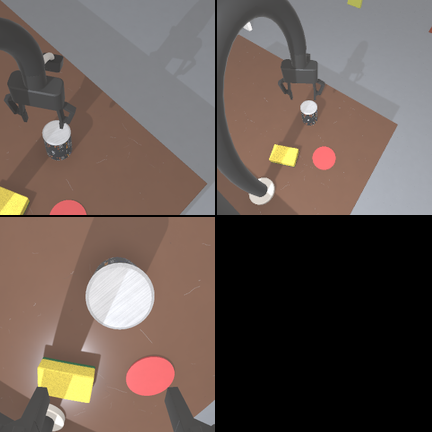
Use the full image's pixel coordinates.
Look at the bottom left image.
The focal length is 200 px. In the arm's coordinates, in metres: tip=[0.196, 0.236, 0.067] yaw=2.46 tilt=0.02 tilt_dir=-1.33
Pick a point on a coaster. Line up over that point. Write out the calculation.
Coaster: at (150, 375)
Where the gripper would land: (109, 327)
Gap right in the picture ≈ 0.081 m
Gap up in the picture ≈ -0.148 m
Picture right, in the arm's axes = (cos(yaw), sin(yaw)) = (cos(2.46), sin(2.46)) = (-0.777, 0.630)
Picture up, in the arm's axes = (-sin(yaw), cos(yaw)) = (-0.630, -0.777)
Move = gap right × picture right + gap up × picture up = 0.081 × (-0.777, 0.630) + (-0.148) × (-0.630, -0.777) = (0.030, 0.166) m
Target = tip + move = (0.196, 0.236) + (0.030, 0.166) = (0.226, 0.402) m
Distance to move = √(0.030² + 0.166²) = 0.169 m
Already lined up (within 0.02 m)? 0.169 ≥ 0.02, so no
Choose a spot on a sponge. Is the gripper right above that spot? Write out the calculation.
Sponge: at (66, 379)
Where the gripper would land: (109, 327)
Gap right in the picture ≈ -0.076 m
Gap up in the picture ≈ -0.134 m
Picture right, in the arm's axes = (cos(yaw), sin(yaw)) = (cos(2.46), sin(2.46)) = (-0.777, 0.630)
Picture up, in the arm's axes = (-sin(yaw), cos(yaw)) = (-0.630, -0.777)
Move = gap right × picture right + gap up × picture up = -0.076 × (-0.777, 0.630) + (-0.134) × (-0.630, -0.777) = (0.143, 0.056) m
Target = tip + move = (0.196, 0.236) + (0.143, 0.056) = (0.339, 0.292) m
Distance to move = √(0.143² + 0.056²) = 0.154 m
Lined up (within 0.02 m)? 0.154 ≥ 0.02, so no
